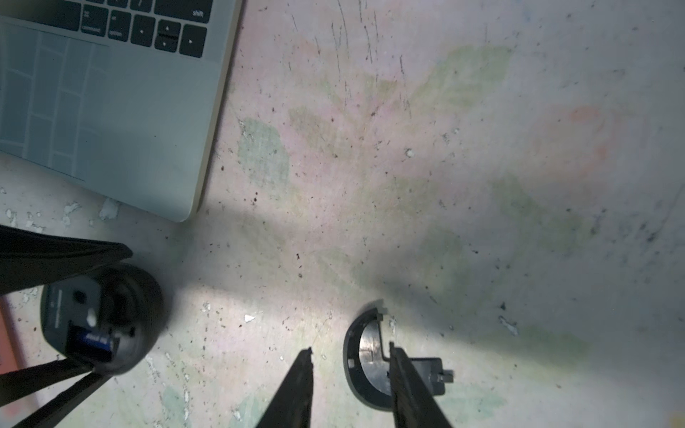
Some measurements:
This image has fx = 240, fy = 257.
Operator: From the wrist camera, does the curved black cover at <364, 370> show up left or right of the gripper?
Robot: right
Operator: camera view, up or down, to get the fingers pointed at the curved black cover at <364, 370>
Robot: down
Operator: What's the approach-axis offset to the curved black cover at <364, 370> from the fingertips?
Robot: 0.027 metres
